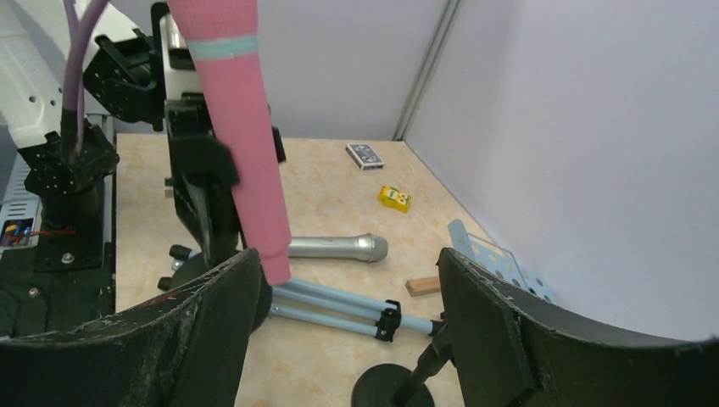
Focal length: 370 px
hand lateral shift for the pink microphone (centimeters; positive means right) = -6.6
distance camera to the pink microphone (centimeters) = 17.8
